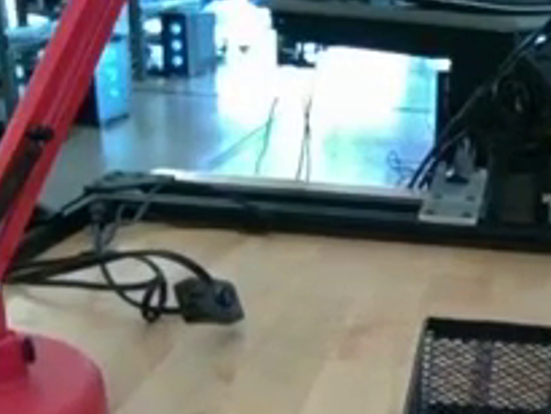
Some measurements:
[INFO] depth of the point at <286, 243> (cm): 72.7
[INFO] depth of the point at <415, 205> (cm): 76.9
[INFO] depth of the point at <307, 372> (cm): 50.6
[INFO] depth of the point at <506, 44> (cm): 122.2
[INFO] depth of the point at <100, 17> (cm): 48.4
